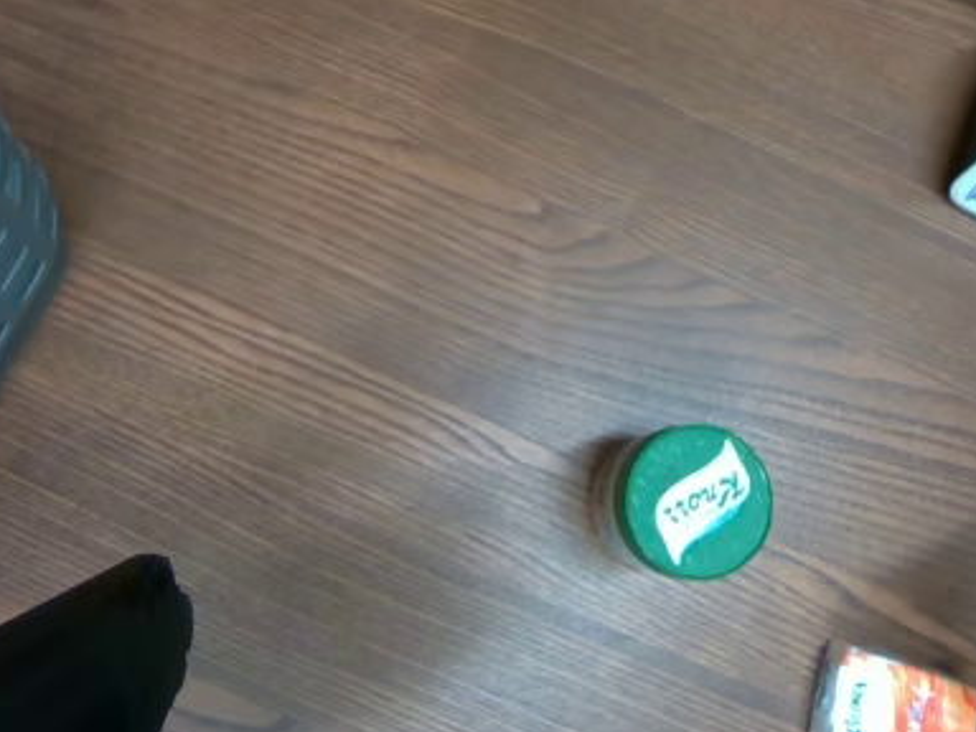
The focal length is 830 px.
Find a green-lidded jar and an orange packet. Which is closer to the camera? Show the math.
Green-lidded jar: pixel (687, 491), depth ≈ 34.7 cm
Orange packet: pixel (895, 715), depth ≈ 40.1 cm
Compare the depths: 34.7 < 40.1
Closer: green-lidded jar
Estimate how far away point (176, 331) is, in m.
0.410
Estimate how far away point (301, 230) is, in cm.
43.3
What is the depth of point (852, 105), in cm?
50.9
